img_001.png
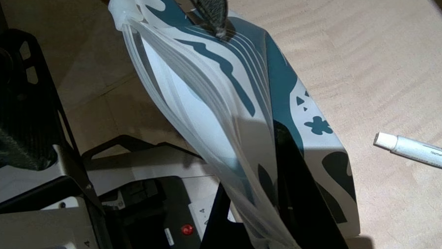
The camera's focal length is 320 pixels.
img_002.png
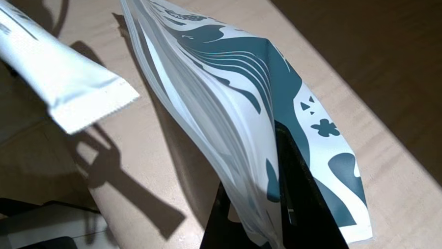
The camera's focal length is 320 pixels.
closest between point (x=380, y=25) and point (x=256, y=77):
Point (x=256, y=77)
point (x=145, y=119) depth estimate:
244 millimeters
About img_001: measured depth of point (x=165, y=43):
80 millimeters
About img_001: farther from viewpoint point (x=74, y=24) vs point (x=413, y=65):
Point (x=74, y=24)
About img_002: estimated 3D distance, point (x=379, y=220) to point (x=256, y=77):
175 millimeters
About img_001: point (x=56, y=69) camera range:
1298 millimeters
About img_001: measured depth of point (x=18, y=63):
541 millimeters
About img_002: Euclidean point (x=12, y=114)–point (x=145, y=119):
1090 millimeters
